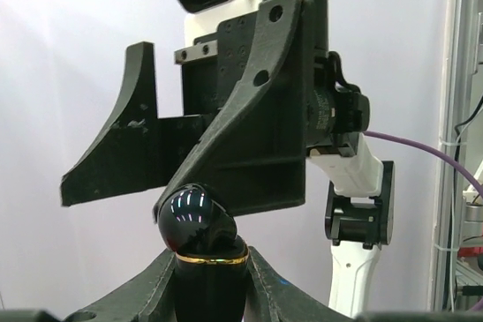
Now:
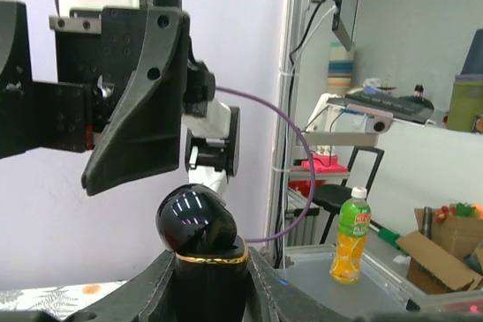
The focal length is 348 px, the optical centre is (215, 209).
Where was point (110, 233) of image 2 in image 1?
hidden
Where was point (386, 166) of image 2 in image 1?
out of view
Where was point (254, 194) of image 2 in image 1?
[413, 274]
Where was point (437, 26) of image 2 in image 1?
out of view
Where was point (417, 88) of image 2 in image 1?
out of view
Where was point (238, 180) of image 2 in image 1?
[394, 257]
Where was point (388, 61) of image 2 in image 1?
out of view
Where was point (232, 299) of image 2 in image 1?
on the gripper
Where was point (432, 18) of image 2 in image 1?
out of view
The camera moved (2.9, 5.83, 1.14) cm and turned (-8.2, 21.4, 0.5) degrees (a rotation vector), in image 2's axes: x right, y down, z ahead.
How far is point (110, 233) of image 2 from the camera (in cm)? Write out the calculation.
Match in image 1: hidden, so can't triangulate
Estimated depth ≈ 78.9 cm
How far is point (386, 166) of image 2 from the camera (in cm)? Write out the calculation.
Match in image 1: out of view, so can't triangulate
Estimated depth ≈ 274.3 cm
